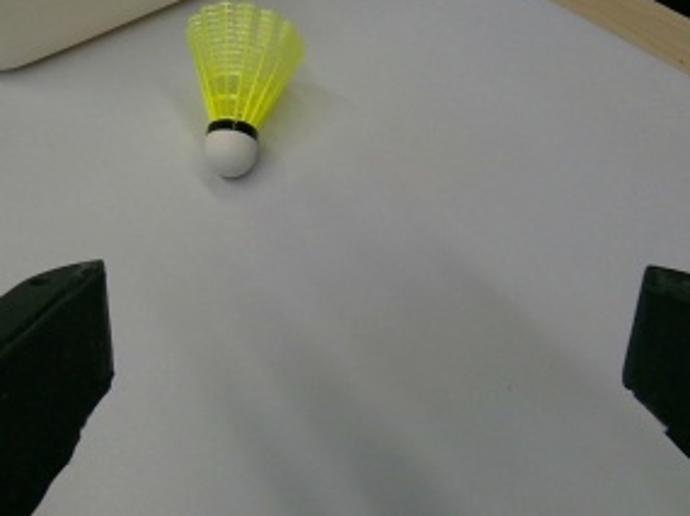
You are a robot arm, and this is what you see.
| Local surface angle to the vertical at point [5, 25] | 3° |
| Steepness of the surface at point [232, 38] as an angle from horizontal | 34° |
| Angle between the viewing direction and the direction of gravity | 32° |
